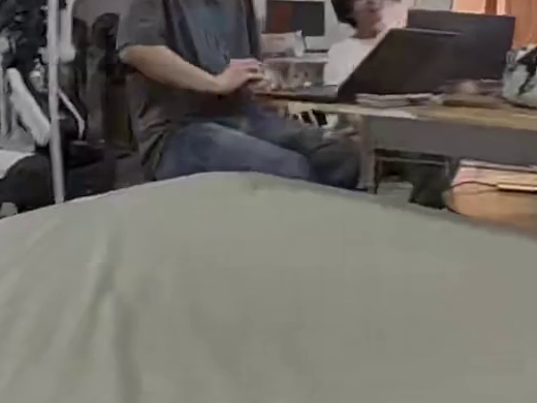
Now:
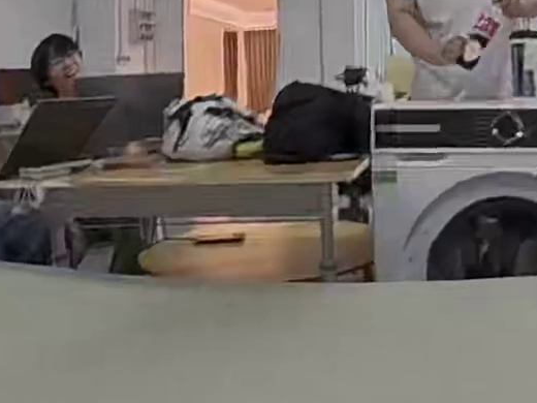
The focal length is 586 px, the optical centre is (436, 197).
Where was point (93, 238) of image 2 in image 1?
[385, 171]
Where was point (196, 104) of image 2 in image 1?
out of view
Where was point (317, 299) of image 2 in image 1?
out of view
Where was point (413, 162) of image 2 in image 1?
out of view
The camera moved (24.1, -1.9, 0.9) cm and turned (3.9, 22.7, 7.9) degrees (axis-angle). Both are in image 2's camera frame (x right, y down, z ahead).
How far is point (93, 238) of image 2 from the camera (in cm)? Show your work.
Match in image 1: (385, 171)
Lens distortion: too large to triangulate
Depth ≈ 164.0 cm
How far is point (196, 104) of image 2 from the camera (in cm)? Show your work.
Match in image 1: out of view, so can't triangulate
Depth ≈ 123.7 cm
